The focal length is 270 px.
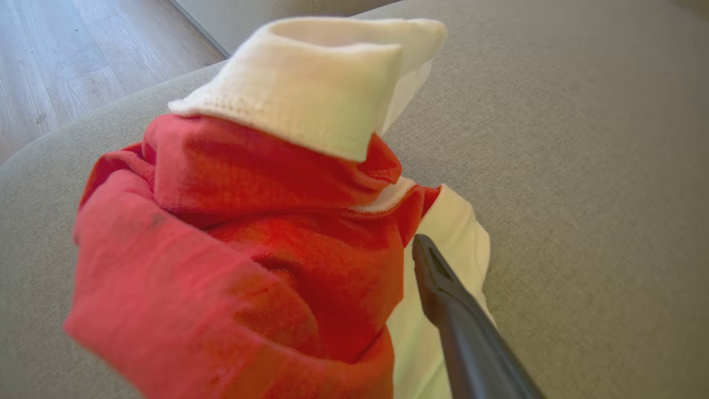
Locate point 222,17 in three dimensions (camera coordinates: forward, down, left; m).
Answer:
(0.678, -0.458, 0.332)

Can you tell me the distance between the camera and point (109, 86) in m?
0.780

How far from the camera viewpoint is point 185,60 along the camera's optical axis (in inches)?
33.66

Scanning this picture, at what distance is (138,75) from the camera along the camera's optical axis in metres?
0.811

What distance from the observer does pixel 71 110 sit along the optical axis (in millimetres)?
728

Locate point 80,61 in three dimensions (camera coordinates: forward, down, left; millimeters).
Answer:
(835, -442, 879)

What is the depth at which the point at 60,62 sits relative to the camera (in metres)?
0.830

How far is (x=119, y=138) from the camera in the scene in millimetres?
217

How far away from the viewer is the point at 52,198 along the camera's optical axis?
0.670ft

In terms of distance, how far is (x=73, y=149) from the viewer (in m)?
0.214

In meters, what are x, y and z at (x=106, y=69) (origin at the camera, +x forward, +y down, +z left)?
(0.818, -0.403, 0.769)

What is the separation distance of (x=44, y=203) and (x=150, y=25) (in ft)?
3.536

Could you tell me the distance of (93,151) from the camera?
0.708 feet
